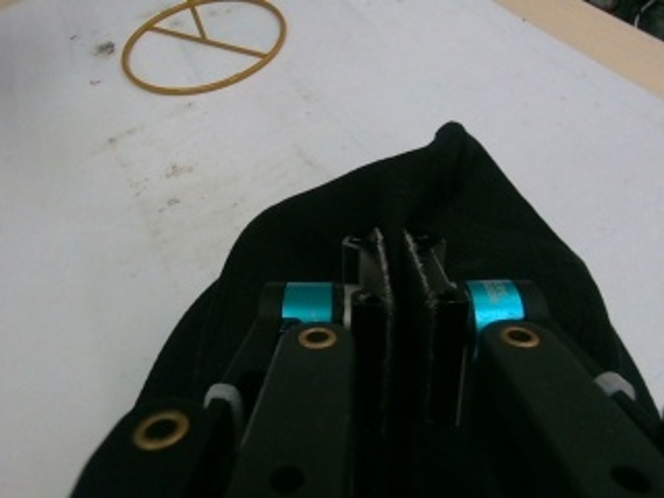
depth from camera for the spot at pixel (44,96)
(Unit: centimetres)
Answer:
roughly 41.4 cm
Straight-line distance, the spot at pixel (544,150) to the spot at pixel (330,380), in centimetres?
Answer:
roughly 29.9 cm
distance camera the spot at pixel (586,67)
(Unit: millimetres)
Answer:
roughly 349 mm
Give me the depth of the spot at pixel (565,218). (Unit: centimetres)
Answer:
roughly 27.3 cm
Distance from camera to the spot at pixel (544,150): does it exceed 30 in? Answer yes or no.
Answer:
no
